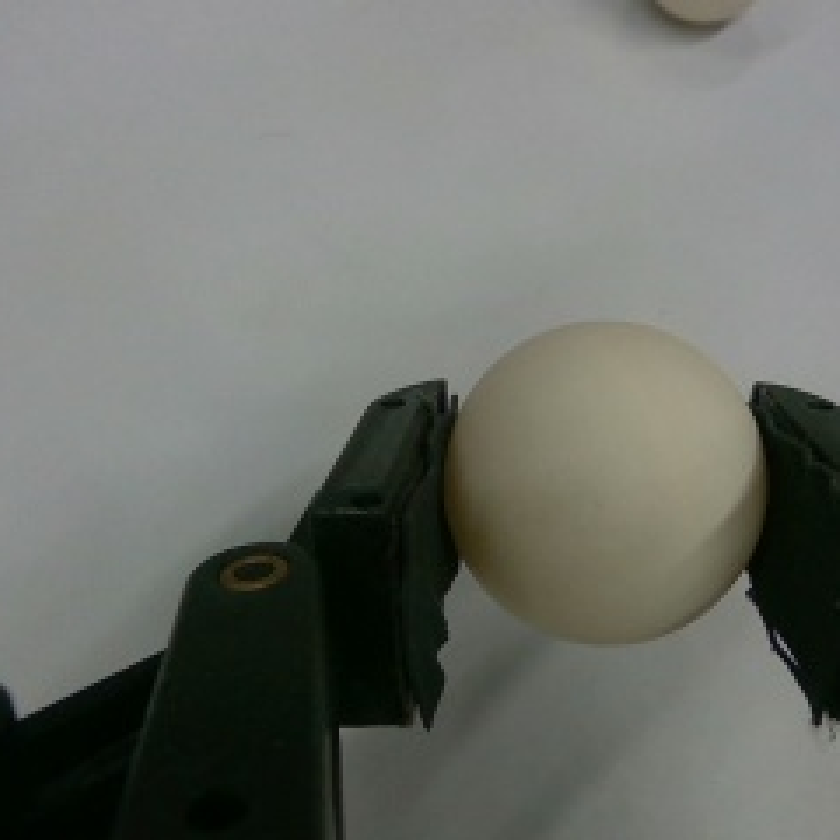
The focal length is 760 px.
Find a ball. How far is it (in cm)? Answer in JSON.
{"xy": [603, 449], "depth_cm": 7.3}
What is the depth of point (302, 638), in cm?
6.3
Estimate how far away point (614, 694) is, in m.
0.141
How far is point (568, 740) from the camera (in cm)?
13.6
